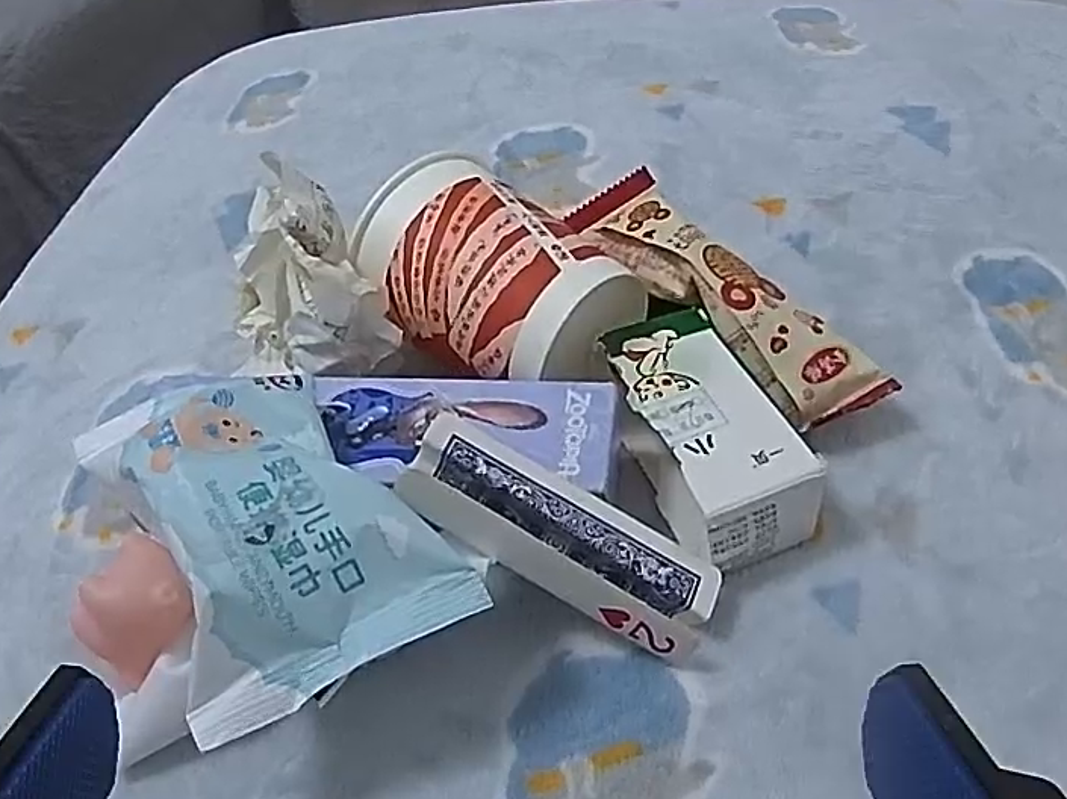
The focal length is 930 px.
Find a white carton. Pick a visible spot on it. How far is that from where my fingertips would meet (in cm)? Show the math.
Where the fingertips would meet: pixel (499, 699), depth ≈ 12.9 cm
White carton: pixel (719, 424), depth ≈ 25.6 cm
Forward = object depth - fingertip depth = 25.6 - 12.9 = 12.7 cm
Right of the fingertips ≈ 6.3 cm
Down from the fingertips ≈ -4.2 cm
Straight-line distance = sqrt(forward^2 + right^2 + down^2) = sqrt(12.7^2 + 6.3^2 + (-4.2)^2) = 14.8 cm
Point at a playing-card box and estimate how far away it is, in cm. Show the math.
Pixel: (575, 539)
Edge pixels: (418, 451), (705, 625)
Size in the image = sqrt((705 - 418)^2 + (625 - 451)^2) = 336 px
True size ≈ 8.6 cm
Depth = focal length * true size / size in the image = 930 * 8.6 / 336 = 23.8 cm
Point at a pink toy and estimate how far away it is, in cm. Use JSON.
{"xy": [129, 612], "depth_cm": 23.0}
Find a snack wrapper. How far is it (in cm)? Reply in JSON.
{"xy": [768, 309], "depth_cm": 28.2}
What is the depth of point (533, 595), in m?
0.259
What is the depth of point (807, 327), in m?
0.280
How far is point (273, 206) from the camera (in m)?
0.307
